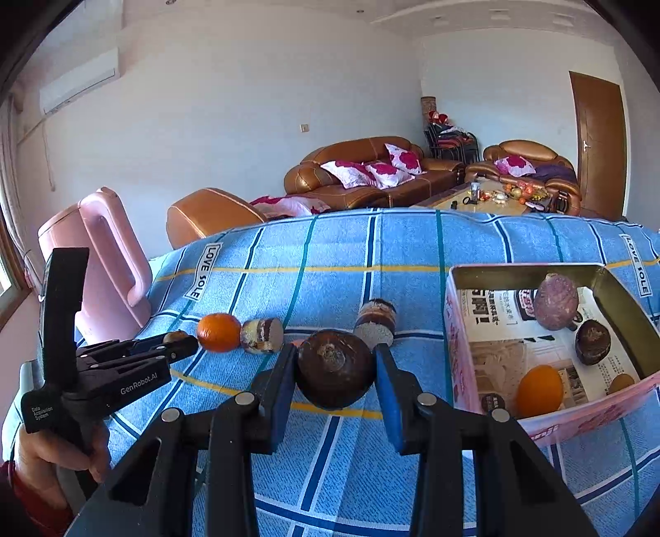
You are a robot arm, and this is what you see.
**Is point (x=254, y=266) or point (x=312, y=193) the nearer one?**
point (x=254, y=266)

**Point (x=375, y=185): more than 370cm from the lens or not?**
no

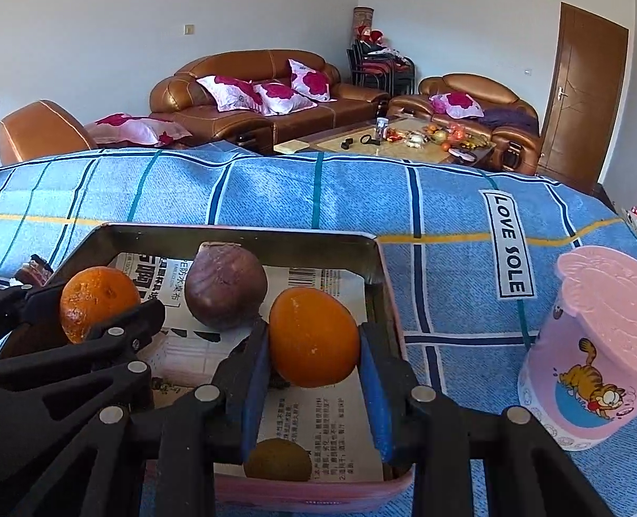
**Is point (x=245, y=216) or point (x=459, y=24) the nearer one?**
point (x=245, y=216)

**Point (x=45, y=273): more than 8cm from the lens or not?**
yes

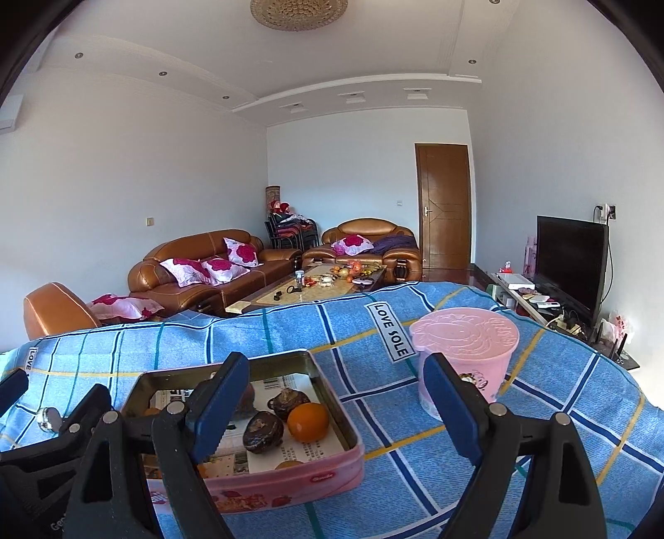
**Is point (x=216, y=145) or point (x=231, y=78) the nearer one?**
point (x=231, y=78)

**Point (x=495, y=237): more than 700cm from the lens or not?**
no

